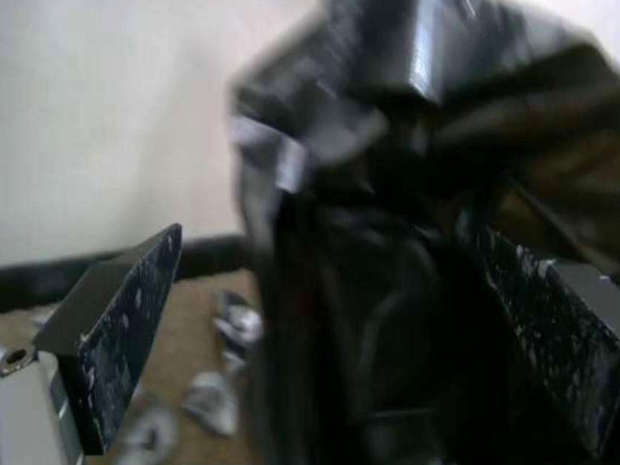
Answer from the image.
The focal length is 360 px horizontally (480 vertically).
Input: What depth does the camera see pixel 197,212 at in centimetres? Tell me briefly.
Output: Roughly 40.8 cm from the viewpoint.
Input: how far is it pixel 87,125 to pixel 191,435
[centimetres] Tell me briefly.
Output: Around 24.8 cm.
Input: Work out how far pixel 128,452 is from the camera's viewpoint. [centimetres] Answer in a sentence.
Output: It's roughly 34.0 cm from the lens.
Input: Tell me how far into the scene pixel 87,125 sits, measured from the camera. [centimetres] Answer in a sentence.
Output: I'd estimate 29.2 cm.
